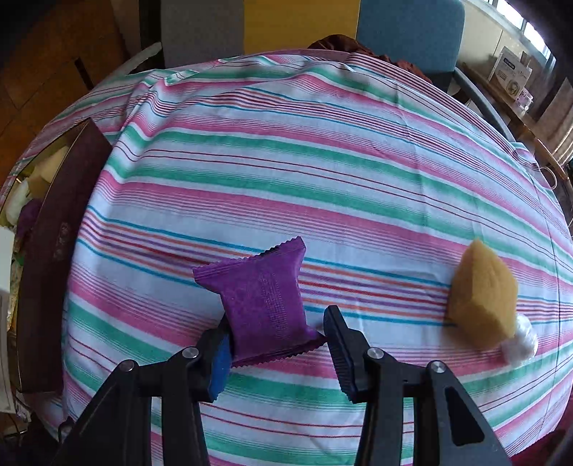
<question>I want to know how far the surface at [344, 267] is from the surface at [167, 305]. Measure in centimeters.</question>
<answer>About 11.6 cm</answer>
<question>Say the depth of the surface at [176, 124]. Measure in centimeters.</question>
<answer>About 19.3 cm</answer>
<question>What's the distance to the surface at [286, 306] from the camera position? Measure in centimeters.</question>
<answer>About 9.5 cm</answer>
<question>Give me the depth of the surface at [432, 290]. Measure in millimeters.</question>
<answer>About 132 mm</answer>
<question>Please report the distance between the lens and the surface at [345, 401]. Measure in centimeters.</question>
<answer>About 9.9 cm</answer>
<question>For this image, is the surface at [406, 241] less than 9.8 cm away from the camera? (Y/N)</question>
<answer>N</answer>
